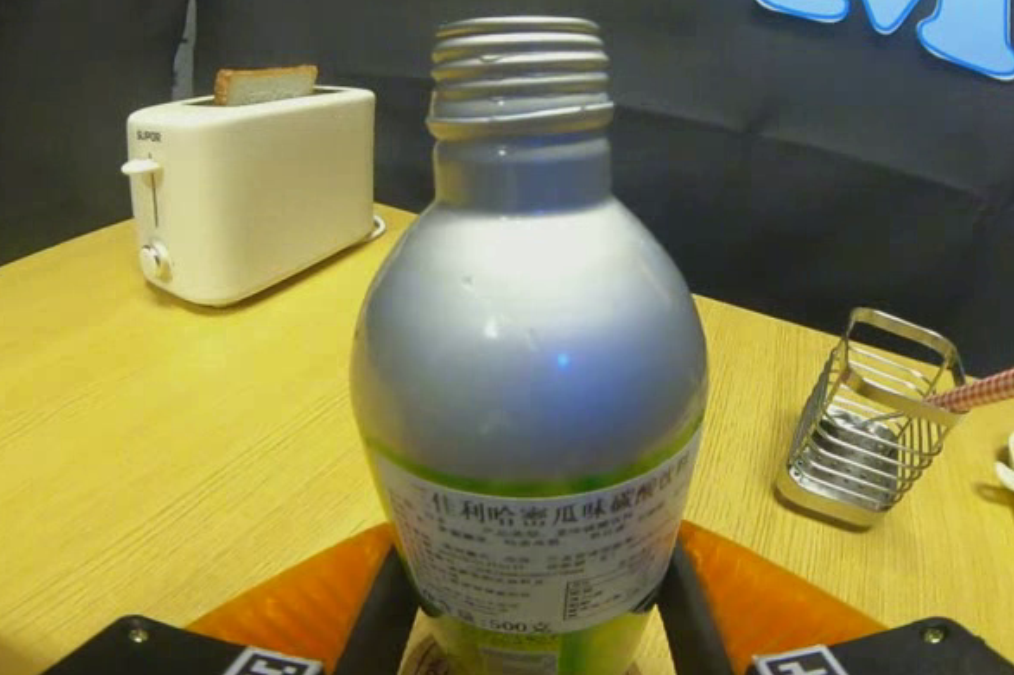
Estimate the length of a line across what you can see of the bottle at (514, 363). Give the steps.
Actual span ≈ 5.5 cm
Endpoints: (351, 363), (705, 363)
Span in the image = 705 − 351 = 354 px
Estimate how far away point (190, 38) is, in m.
0.829
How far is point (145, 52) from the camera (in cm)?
74.0
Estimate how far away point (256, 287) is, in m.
0.411
